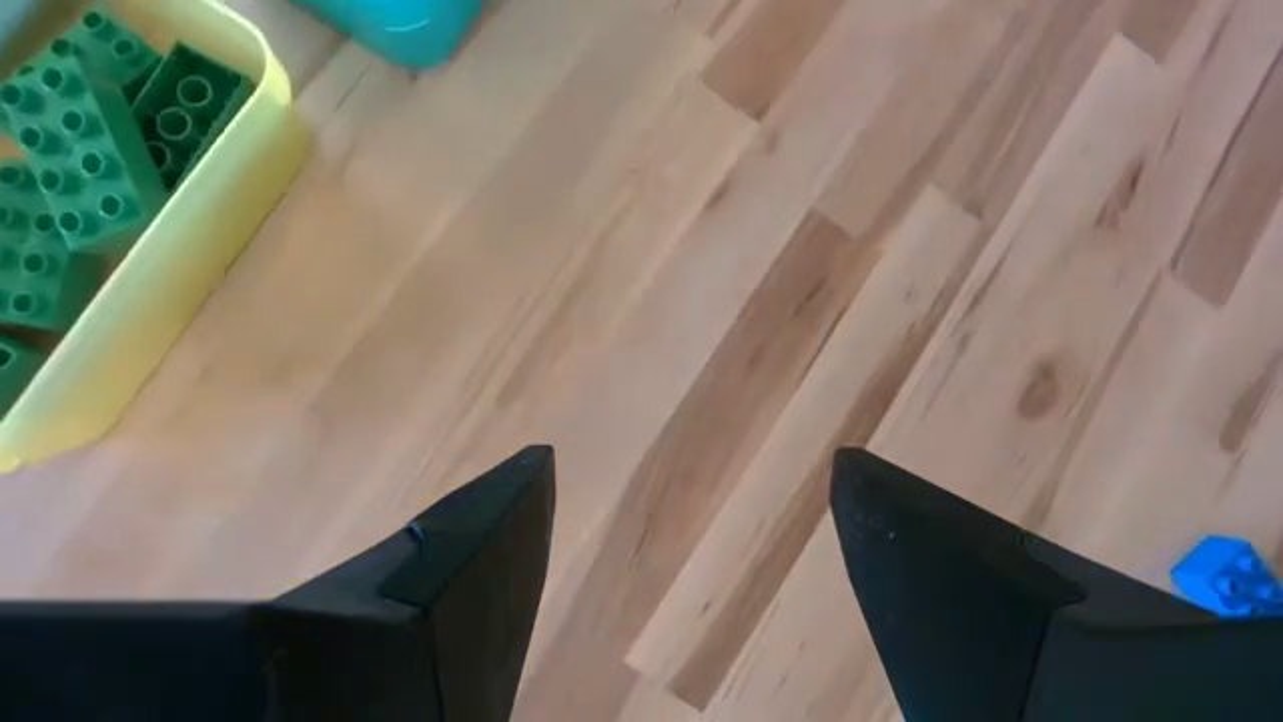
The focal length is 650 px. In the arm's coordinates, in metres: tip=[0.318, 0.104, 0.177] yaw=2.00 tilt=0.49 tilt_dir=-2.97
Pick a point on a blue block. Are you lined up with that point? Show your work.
Blue block: at (1227, 578)
Where the gripper would land: (613, 462)
Gap right in the image ≈ 0.301 m
Gap up in the image ≈ -0.056 m
Image right, in the arm's axes = (cos(yaw), sin(yaw)) = (cos(2.00), sin(2.00)) = (-0.416, 0.909)
Image up, in the arm's axes = (-sin(yaw), cos(yaw)) = (-0.909, -0.416)
Move = gap right × image right + gap up × image up = 0.301 × (-0.416, 0.909) + (-0.056) × (-0.909, -0.416) = (-0.074, 0.297) m
Target = tip + move = (0.318, 0.104) + (-0.074, 0.297) = (0.244, 0.401) m
Length of the move = √((-0.074)² + 0.297²) = 0.306 m
Lined up (within 0.02 m)? 0.306 ≥ 0.02, so no
